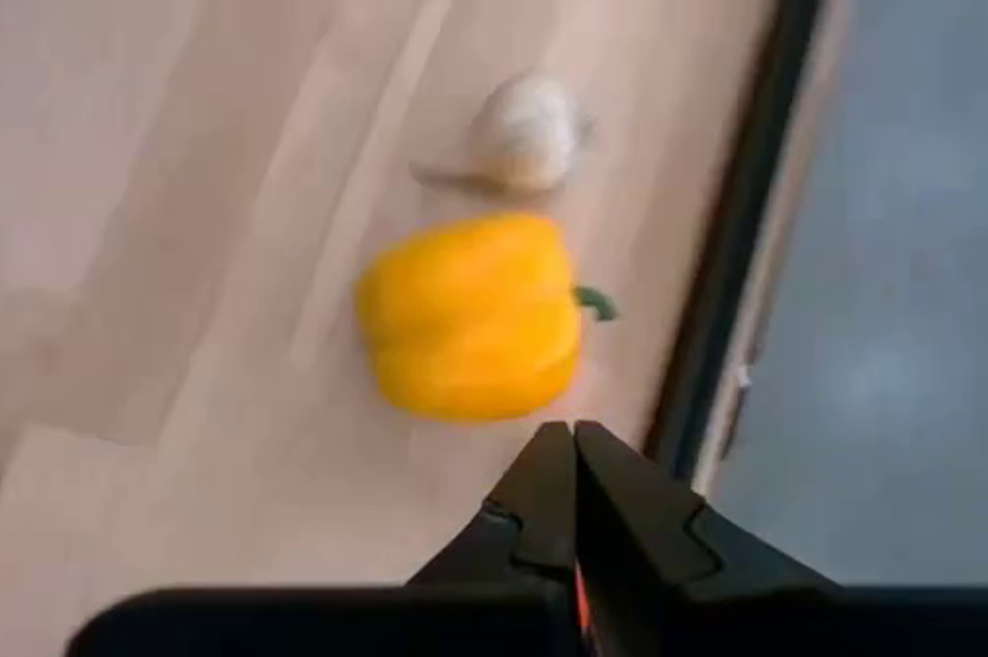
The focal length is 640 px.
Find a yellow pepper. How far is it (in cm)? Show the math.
Location: (470, 300)
Edges: (459, 220), (514, 414)
Span in the image = √((514 - 459)² + (414 - 220)²) = 202 px
Real span ≈ 6.9 cm
Distance = focal length × real span / span in the image = 640 × 6.9 / 202 = 21.9 cm
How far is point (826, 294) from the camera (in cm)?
94.3
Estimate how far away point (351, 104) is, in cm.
27.4
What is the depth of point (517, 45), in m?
0.291
